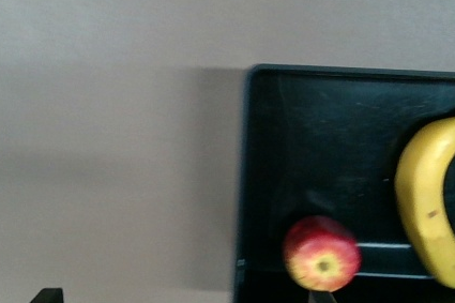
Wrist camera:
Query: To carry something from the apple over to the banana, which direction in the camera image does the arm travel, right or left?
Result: Right
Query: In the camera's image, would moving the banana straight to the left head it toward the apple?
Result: Yes
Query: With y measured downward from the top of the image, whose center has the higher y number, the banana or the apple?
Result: The apple
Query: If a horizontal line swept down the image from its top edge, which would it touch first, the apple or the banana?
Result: The banana
